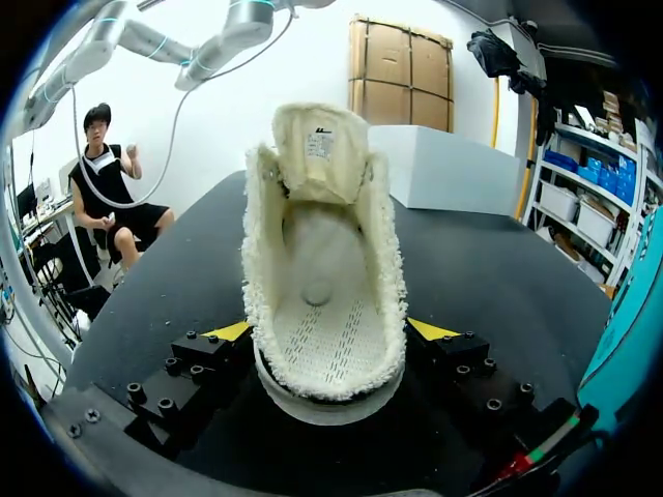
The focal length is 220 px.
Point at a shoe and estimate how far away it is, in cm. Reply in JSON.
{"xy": [335, 361], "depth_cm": 8.7}
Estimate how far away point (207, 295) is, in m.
0.150
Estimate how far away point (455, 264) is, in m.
0.206
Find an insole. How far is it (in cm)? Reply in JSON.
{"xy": [329, 339], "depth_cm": 10.2}
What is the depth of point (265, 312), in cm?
7.8
